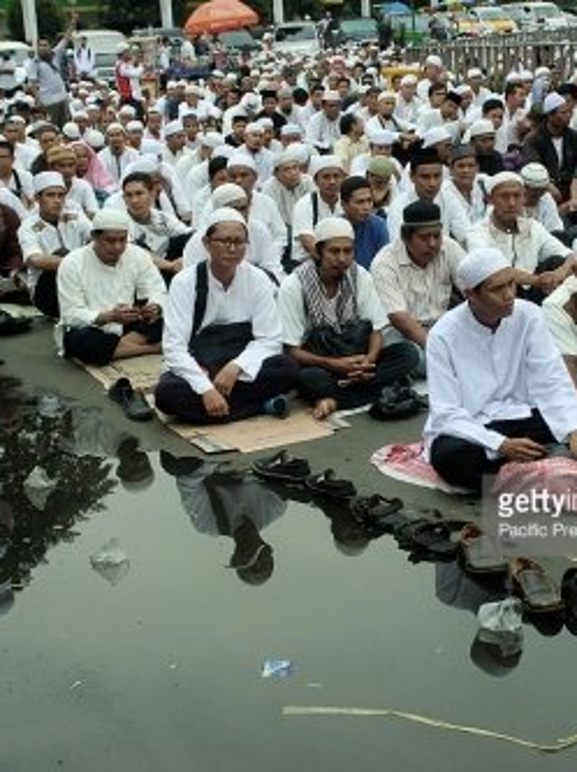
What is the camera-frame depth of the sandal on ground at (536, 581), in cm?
445.3
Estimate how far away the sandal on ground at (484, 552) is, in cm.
477.7
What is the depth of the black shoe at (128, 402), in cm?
715.8
